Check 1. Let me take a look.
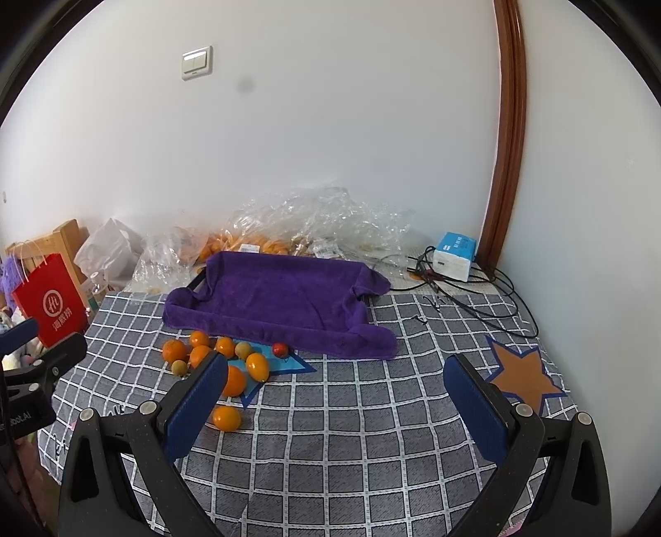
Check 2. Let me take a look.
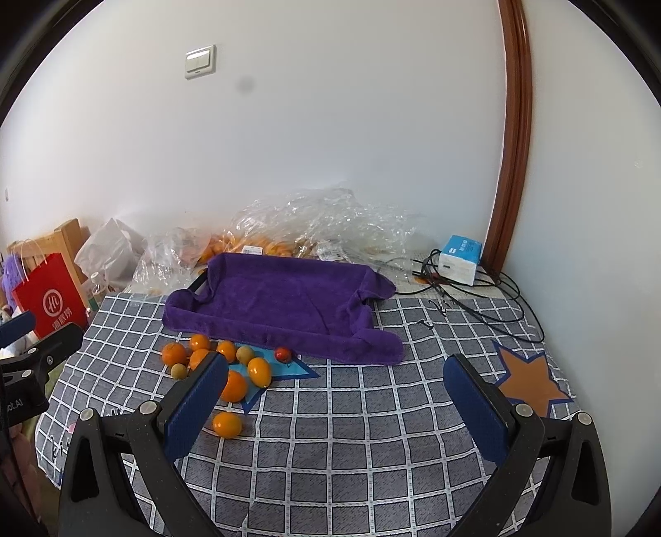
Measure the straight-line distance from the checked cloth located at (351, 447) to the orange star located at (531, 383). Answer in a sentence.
distance from the checked cloth located at (351, 447) to the orange star located at (531, 383) is roughly 0.293 m

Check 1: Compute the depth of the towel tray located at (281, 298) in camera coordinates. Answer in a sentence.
The camera's distance to the towel tray located at (281, 298) comes out to 0.459 m.

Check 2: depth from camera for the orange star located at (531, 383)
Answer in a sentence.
The camera is separated from the orange star located at (531, 383) by 0.286 m.

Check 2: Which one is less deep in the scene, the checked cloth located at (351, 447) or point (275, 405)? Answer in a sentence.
When the checked cloth located at (351, 447) and point (275, 405) are compared by distance to the camera, the closer is the checked cloth located at (351, 447).

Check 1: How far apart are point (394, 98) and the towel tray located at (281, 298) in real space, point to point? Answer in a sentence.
The estimated distance from the towel tray located at (281, 298) to point (394, 98) is 0.519 m.

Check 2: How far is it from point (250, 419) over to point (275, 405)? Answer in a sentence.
The straight-line distance between point (250, 419) and point (275, 405) is 0.039 m.

